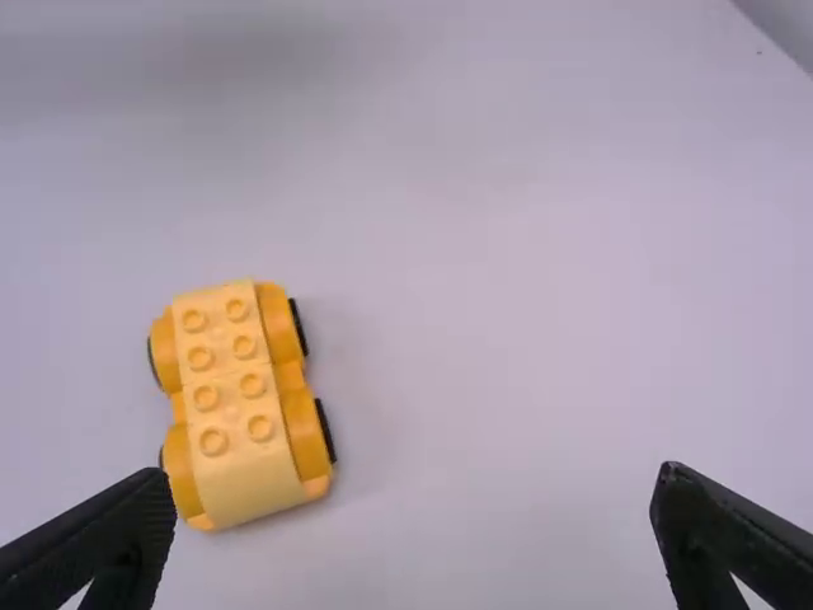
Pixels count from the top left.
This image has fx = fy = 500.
Q: Would pulling the pale yellow block at x=219, y=323 to the left bring it closer to the centre of the photo?
A: No
Q: If a perception system reported the black wheel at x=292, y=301's side relative to the gripper in the camera view with left and right swapped by a bug, which side would it report, right or left?
A: Right
